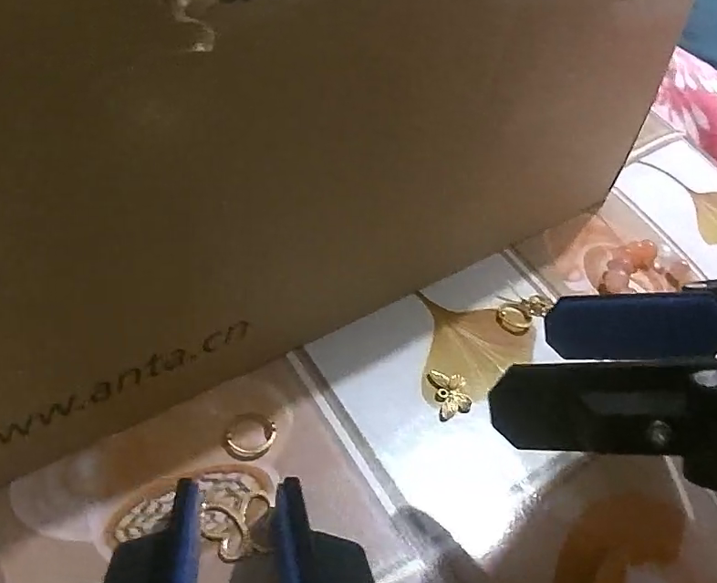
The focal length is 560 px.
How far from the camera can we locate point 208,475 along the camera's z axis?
12.5 centimetres

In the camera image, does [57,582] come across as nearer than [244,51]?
No

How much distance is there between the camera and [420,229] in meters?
0.152

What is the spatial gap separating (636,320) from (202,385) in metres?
0.118

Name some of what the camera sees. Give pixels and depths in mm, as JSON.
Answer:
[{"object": "gold butterfly charm", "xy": [233, 527], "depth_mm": 117}, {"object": "tiled table", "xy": [419, 473], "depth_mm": 137}]

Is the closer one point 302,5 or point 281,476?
point 302,5

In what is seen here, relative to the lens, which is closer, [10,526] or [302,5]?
[302,5]

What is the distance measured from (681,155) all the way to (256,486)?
0.300m

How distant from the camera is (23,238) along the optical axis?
74 mm

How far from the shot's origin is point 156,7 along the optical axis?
0.063 m

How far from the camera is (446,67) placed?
0.110m

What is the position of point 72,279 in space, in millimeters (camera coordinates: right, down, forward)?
(-48, -3, 86)

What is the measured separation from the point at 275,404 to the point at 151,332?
45mm

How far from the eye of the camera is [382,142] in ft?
0.377

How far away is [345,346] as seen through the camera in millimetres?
161

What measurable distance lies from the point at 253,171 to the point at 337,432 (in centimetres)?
7.3

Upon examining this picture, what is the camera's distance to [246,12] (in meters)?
0.073

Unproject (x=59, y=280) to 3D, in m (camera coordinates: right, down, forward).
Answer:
(-0.049, -0.003, 0.084)
